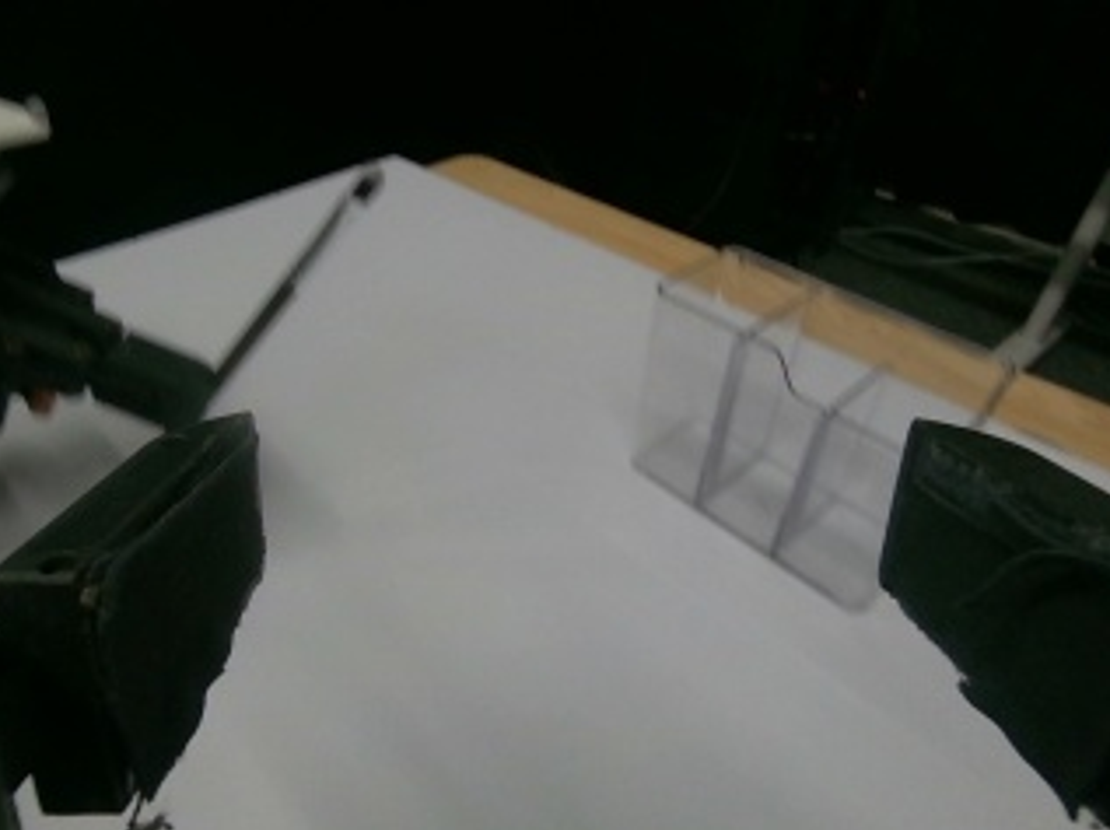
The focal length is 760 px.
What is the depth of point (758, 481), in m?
0.326
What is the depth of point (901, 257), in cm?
190.7
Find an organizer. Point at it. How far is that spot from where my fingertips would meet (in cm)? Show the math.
Where the fingertips would meet: pixel (556, 463), depth: about 11.2 cm
Organizer: pixel (730, 422), depth: about 32.4 cm
Forward = object depth - fingertip depth = 32.4 - 11.2 = 21.2 cm
Right of the fingertips: about 9.1 cm
Down from the fingertips: about -0.5 cm
Straight-line distance = sqrt(forward^2 + right^2 + down^2) = sqrt(21.2^2 + 9.1^2 + (-0.5)^2) = 23.1 cm
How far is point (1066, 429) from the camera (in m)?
0.444
